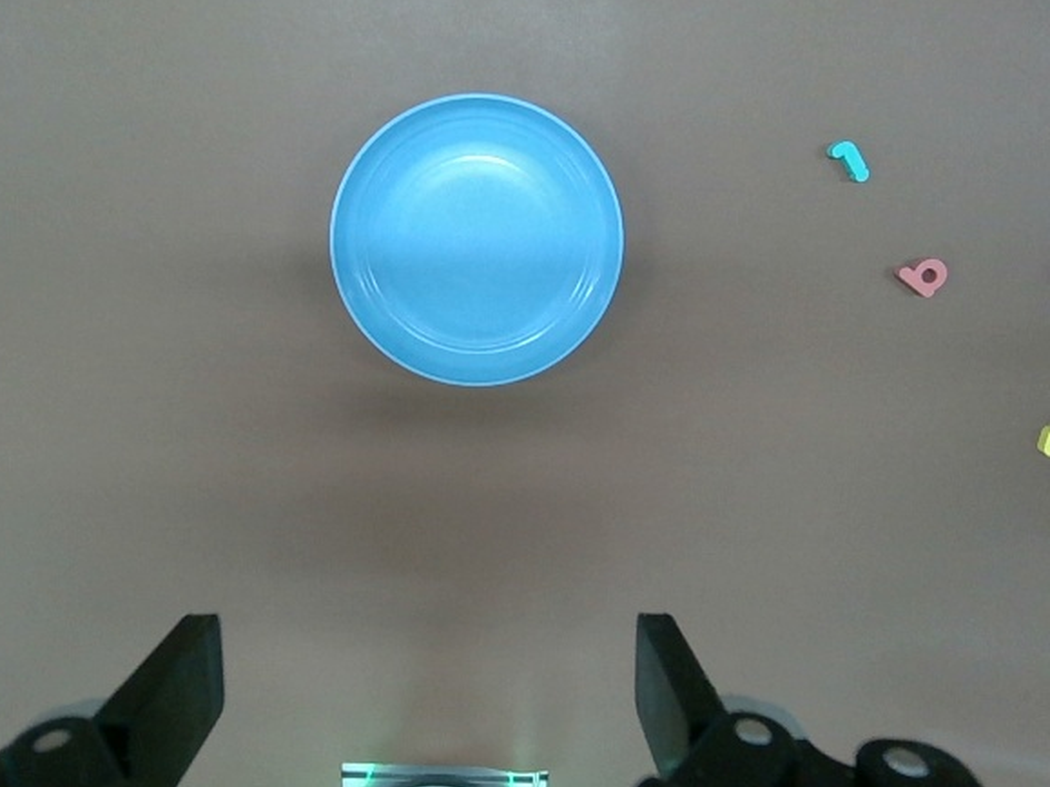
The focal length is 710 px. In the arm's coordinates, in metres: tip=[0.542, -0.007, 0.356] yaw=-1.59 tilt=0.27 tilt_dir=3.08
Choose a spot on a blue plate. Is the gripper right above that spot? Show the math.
Blue plate: at (476, 242)
Going straight down, the gripper lands at: (464, 274)
Gap right in the image ≈ 0.009 m
Gap up in the image ≈ 0.022 m
Image right, in the arm's axes = (cos(yaw), sin(yaw)) = (cos(-1.59), sin(-1.59)) = (-0.019, -1.000)
Image up, in the arm's axes = (-sin(yaw), cos(yaw)) = (1.000, -0.019)
Move = gap right · image right + gap up · image up = 0.009 · (-0.019, -1.000) + 0.022 · (1.000, -0.019) = (0.022, -0.009) m
Target = tip + move = (0.542, -0.007) + (0.022, -0.009) = (0.564, -0.016) m
Length of the move = √(0.022² + (-0.009)²) = 0.024 m
Lined up (within 0.02 m)? 0.024 ≥ 0.02, so no
